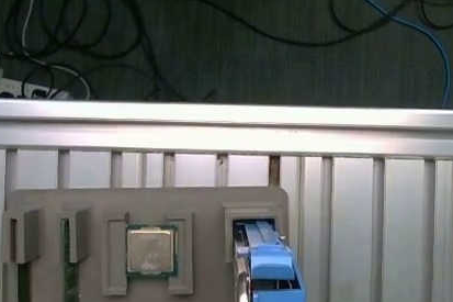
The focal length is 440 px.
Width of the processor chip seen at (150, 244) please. Just about 3.4 cm.
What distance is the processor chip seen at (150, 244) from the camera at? About 30.6 cm.
